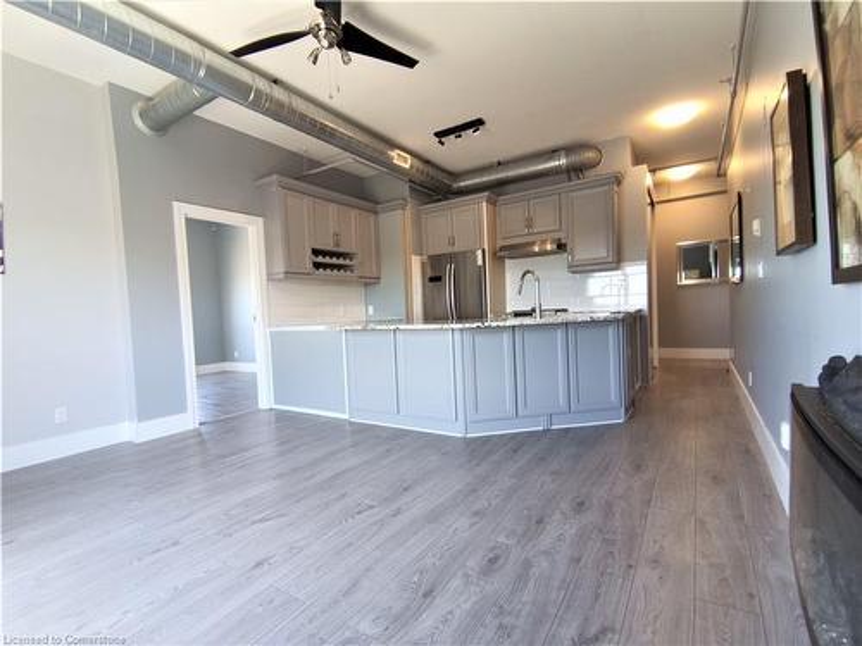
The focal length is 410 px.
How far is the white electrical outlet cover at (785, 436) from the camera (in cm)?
197.0
